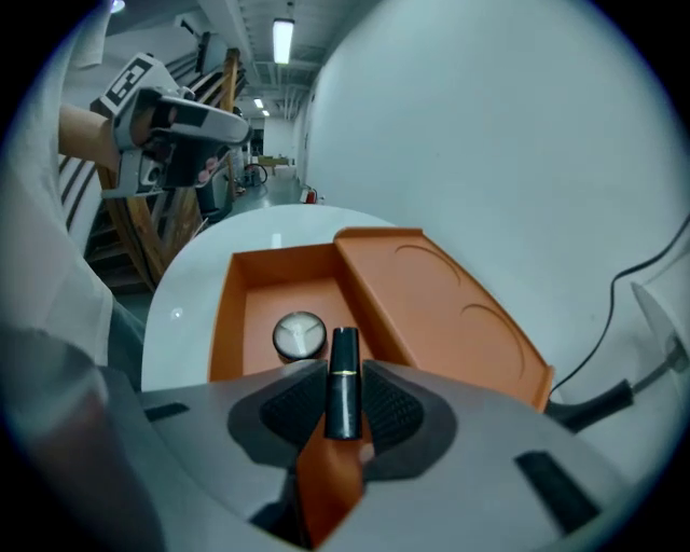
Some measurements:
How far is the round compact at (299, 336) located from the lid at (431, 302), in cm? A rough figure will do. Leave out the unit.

12

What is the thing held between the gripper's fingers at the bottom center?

It's a black, lipstick-like tube with a thin gold band.

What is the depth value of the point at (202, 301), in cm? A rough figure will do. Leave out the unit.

16

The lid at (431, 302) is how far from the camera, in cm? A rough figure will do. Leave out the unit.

13

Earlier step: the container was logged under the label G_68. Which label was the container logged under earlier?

G_68

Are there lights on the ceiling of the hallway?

Yes, there are lit ceiling lights along the hallway.

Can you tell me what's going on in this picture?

A gripper holds a small dark tube over an open orange box on a white table, with a long hallway in the background.

